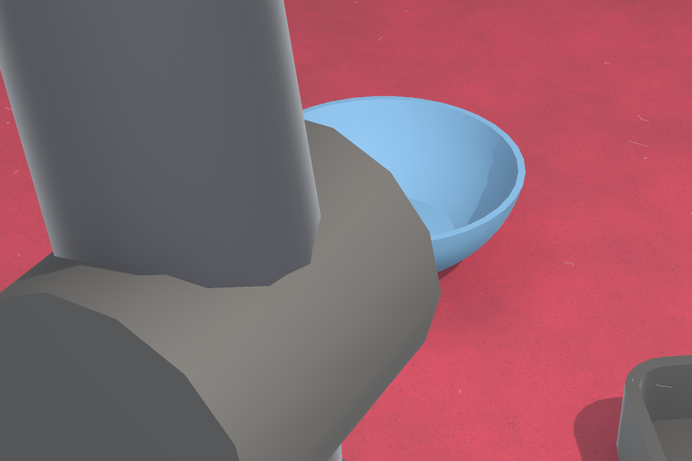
What's the range from the camera to the surface at (517,142), in inches? Tell me briefly.
About 26.3 in.
what is distance of the surface at (99,50) to the camera
In inches, please. Tell me briefly.
11.1 in, roughly.
How far back from the lens is the surface at (613,145), in inches? Tell me briefly.
26.2 in from the camera.
Is the surface at (205,389) more than 20 in from where the picture was taken?
Nope.
How far is the surface at (290,346) from me, looking through this camera, in inches? Tell me briefly.
Roughly 12.5 in.
